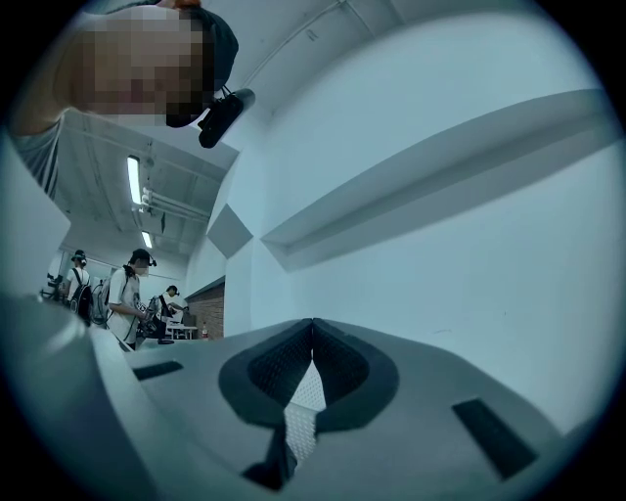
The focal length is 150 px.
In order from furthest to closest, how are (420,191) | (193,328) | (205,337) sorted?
(193,328) > (205,337) > (420,191)

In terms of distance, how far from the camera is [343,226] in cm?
56.2

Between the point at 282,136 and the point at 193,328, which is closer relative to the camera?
the point at 282,136

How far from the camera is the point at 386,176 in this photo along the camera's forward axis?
0.377 metres

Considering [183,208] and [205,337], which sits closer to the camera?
[205,337]

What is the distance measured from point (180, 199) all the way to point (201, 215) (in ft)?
1.909

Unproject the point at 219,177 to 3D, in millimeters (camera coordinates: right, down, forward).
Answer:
(-1499, -1152, 2011)

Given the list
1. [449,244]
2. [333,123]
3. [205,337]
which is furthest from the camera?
[205,337]

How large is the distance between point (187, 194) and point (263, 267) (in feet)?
9.201

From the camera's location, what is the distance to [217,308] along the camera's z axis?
1457 mm

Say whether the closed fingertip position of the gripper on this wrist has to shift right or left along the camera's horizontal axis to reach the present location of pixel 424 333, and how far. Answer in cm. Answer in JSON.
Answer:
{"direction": "right", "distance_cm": 30.3}

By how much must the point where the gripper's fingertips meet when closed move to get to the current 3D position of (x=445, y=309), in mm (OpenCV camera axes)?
(345, 101, 181)

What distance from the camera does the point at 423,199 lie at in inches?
14.97

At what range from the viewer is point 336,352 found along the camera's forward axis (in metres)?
0.077

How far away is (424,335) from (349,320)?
0.759 ft

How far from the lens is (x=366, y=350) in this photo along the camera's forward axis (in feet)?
0.209

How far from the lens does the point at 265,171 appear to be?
0.848m

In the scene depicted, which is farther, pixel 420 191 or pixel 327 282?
pixel 327 282

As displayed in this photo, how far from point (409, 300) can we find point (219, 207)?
934 millimetres

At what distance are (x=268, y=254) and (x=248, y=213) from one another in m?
0.223

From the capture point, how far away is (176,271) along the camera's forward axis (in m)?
3.942

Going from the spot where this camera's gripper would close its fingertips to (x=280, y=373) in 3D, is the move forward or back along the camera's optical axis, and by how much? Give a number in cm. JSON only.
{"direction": "back", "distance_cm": 3.5}

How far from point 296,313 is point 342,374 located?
601 millimetres

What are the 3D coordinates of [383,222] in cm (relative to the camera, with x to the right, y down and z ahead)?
(23.3, -8.8, 45.6)

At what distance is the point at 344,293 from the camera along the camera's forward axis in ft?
1.632

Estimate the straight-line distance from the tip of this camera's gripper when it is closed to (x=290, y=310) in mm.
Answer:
603

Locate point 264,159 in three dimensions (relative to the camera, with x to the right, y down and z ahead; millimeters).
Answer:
(-335, -618, 907)
